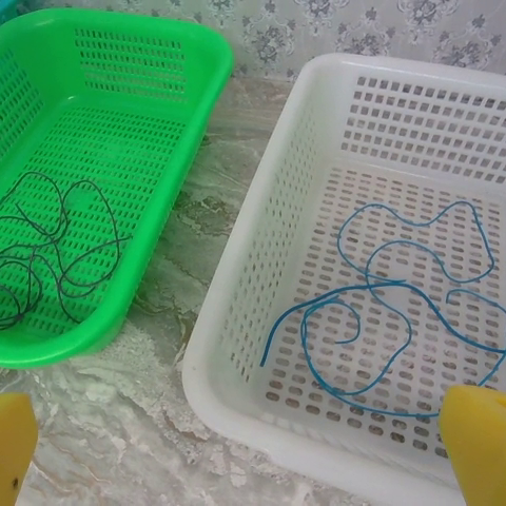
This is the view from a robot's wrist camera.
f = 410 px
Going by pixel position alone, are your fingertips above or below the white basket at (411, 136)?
Below
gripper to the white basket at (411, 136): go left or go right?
Right
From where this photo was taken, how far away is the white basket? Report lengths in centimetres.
Approximately 40.6 cm
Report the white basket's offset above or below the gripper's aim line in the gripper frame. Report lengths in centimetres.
Up by 0.4 cm
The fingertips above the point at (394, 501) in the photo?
Yes
